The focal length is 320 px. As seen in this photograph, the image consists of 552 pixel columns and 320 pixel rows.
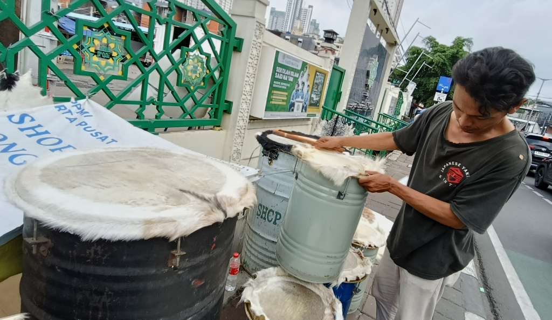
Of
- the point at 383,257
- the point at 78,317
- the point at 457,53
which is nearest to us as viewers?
the point at 78,317

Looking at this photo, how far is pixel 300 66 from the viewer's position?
16.8ft

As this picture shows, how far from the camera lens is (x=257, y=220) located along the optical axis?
2.81 metres

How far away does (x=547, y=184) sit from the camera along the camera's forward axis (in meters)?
11.1

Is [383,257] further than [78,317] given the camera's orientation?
Yes

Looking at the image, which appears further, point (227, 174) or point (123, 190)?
point (227, 174)

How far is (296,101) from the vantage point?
5.48 metres

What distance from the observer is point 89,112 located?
211cm

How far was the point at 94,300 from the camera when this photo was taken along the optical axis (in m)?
1.00

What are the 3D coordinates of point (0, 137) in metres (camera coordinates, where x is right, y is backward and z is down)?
(-1.38, -1.59, -0.12)

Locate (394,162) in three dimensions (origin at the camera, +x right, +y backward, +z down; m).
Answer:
(4.09, -10.95, 0.08)

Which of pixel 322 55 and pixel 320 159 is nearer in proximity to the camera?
pixel 320 159

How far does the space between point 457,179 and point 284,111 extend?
141 inches

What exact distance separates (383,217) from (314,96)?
355 cm

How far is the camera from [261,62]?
4219 millimetres

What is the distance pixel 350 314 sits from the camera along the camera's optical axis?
113 inches

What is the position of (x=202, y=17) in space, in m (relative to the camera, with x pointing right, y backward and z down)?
(-0.76, -3.29, -1.48)

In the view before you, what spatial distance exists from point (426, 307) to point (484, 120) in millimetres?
1252

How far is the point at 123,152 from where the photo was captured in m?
1.48

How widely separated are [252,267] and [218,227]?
1894 mm

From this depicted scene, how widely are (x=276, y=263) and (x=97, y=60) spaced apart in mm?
2241

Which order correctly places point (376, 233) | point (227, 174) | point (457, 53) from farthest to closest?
point (457, 53), point (376, 233), point (227, 174)

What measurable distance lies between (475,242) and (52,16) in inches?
245
